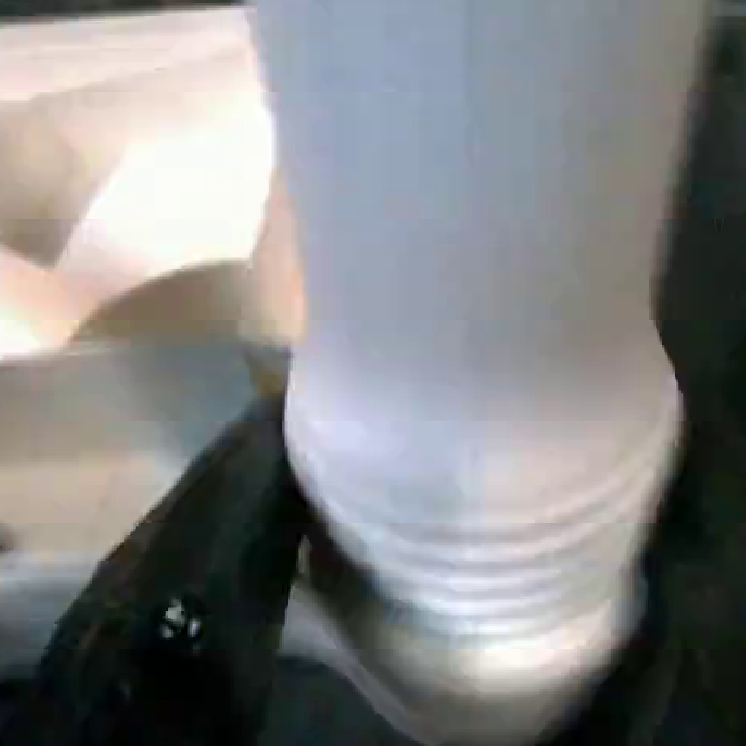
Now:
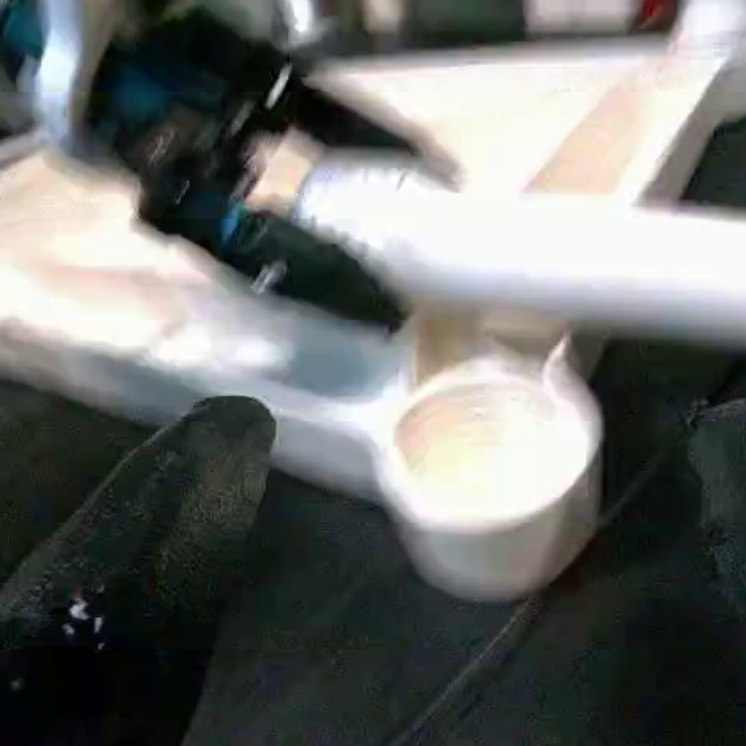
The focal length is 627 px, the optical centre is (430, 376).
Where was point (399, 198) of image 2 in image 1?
moved
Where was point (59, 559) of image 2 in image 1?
on the gripper
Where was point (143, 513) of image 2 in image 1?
on the gripper
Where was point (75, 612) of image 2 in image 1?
on the gripper
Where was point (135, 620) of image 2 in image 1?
on the gripper
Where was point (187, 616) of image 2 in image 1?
on the gripper
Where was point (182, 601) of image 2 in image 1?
on the gripper
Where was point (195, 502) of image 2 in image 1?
on the gripper
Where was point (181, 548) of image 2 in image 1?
on the gripper
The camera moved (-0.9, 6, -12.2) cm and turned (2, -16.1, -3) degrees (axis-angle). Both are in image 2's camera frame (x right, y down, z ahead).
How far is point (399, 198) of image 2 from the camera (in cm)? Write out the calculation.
Same point in image 1: it moved, so can't triangulate
Depth ≈ 20.2 cm
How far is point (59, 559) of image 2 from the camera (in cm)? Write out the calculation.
Same point in image 1: it moves with the camera, so can't triangulate
Depth ≈ 6.2 cm
